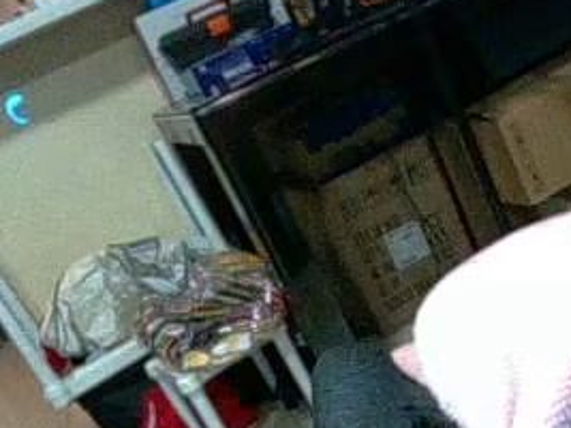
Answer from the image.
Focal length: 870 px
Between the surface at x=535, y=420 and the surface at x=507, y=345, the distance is 0.3 inches.
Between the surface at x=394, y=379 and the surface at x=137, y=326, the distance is 67.1 inches.
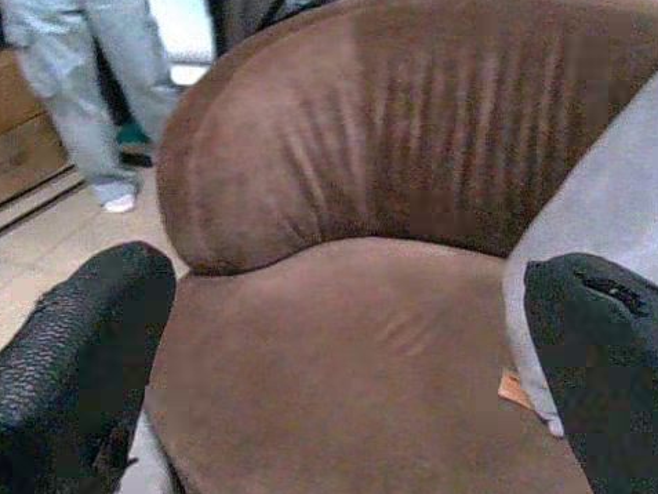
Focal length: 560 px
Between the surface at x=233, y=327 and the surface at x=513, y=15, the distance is 22.3 inches.
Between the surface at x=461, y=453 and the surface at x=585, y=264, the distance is 19.9 inches.
